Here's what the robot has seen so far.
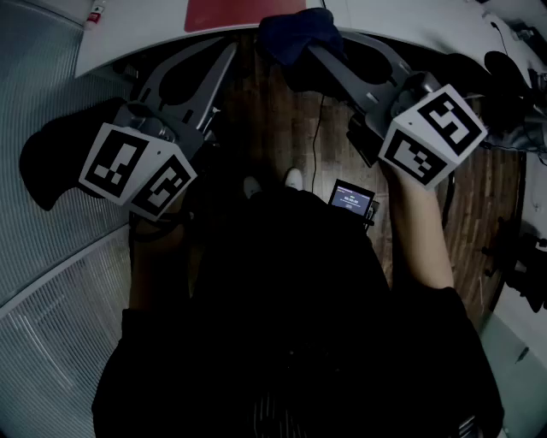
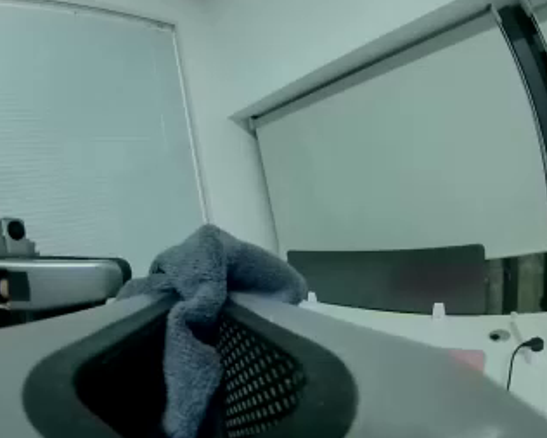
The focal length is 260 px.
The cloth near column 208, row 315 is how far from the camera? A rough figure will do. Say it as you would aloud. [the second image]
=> Four inches.
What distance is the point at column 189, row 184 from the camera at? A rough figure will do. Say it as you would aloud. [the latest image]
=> Forty-four inches.
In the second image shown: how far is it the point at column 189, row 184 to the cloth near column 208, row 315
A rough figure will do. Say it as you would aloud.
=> Forty-three inches.
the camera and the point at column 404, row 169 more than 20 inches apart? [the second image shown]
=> Yes.
